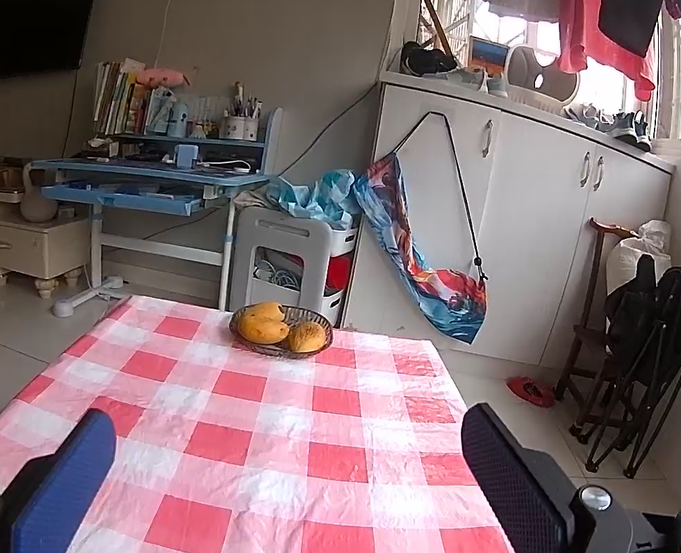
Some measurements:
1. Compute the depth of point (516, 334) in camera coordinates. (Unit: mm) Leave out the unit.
1507
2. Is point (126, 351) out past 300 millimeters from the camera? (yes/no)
yes
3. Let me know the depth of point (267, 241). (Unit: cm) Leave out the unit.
144.9
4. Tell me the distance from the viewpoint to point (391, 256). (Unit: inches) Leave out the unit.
55.5
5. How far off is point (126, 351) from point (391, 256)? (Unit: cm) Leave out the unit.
103.7
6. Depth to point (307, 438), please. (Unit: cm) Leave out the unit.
40.9
